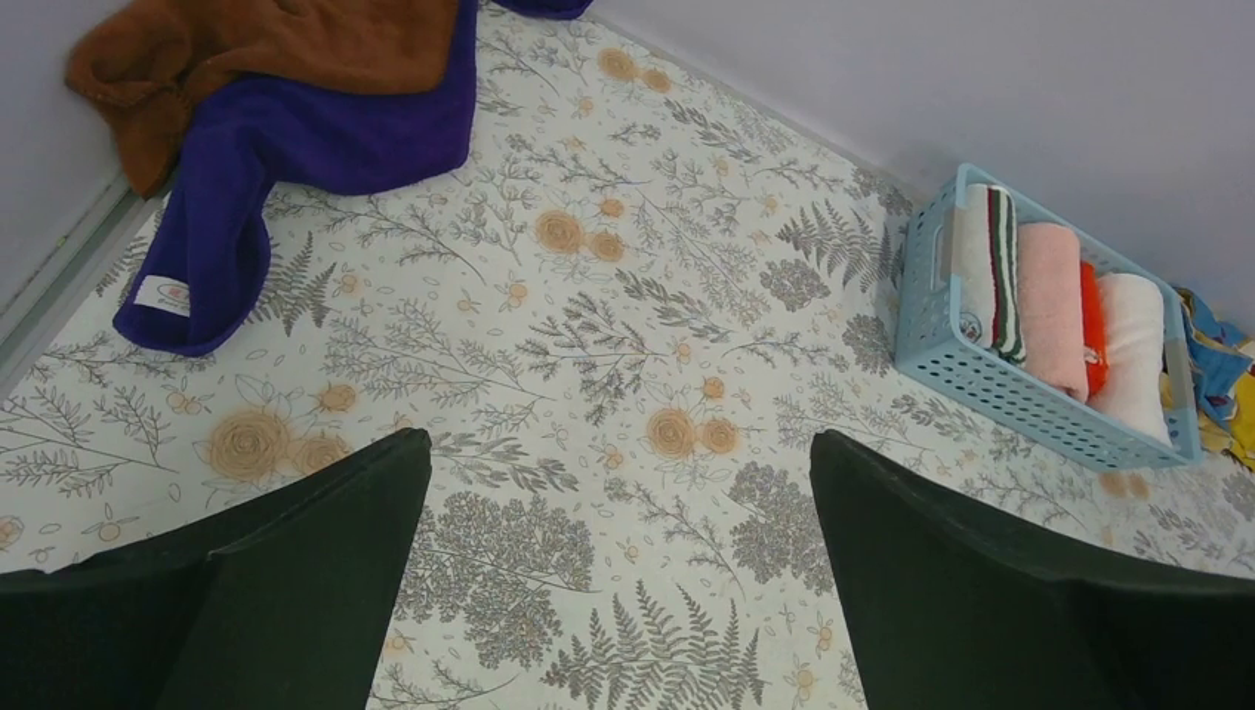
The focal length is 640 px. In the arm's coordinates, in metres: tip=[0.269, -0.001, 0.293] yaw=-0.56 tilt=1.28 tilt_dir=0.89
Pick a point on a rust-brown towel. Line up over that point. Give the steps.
Rust-brown towel: at (172, 48)
Where the gripper would land: (461, 554)
Error right in the picture ≈ -0.214 m
Error up in the picture ≈ 0.292 m
Picture right, in the arm's axes = (cos(yaw), sin(yaw)) = (cos(-0.56), sin(-0.56)) = (0.847, -0.531)
Picture up, in the arm's axes = (-sin(yaw), cos(yaw)) = (0.531, 0.847)
Move = error right · picture right + error up · picture up = -0.214 · (0.847, -0.531) + 0.292 · (0.531, 0.847) = (-0.026, 0.361) m
Goal = tip + move = (0.269, -0.001) + (-0.026, 0.361) = (0.243, 0.360) m
Length of the move = √((-0.026)² + 0.361²) = 0.362 m
Lined up before moving (within 0.02 m)? 0.362 ≥ 0.02, so no
